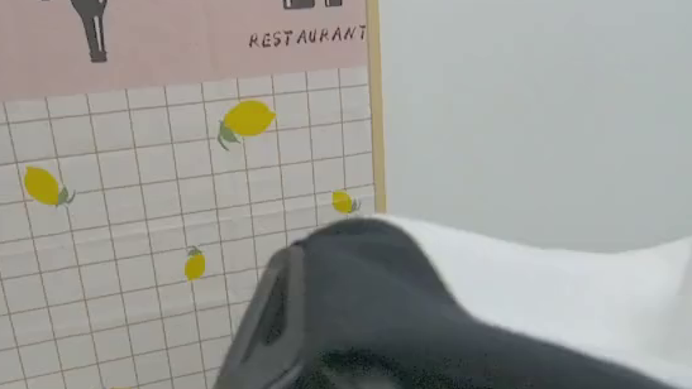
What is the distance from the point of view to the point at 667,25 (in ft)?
4.333

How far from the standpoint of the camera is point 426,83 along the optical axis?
1.136 metres

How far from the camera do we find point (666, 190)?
142.2 cm

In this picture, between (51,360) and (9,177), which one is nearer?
(9,177)

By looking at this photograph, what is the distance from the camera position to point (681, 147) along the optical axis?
1409mm

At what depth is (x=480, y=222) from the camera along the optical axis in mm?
1231

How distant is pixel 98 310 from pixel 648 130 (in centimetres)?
115.3

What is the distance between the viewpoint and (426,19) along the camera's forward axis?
43.64 inches

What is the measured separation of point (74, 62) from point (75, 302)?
0.322 metres

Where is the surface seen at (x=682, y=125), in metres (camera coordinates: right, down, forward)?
(0.718, -0.147, 1.398)

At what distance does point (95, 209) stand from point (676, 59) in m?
1.192

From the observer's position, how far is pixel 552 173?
1.289m

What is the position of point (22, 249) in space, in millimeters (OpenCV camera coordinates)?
(-424, 71, 768)

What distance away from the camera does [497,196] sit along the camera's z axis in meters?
1.250

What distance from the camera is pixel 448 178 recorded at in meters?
1.197

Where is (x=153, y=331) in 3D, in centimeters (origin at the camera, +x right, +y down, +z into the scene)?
(-27.9, 19.8, 86.3)

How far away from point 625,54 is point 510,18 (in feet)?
0.944

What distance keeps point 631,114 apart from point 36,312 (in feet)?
3.894

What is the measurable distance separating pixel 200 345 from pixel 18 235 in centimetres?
30.1
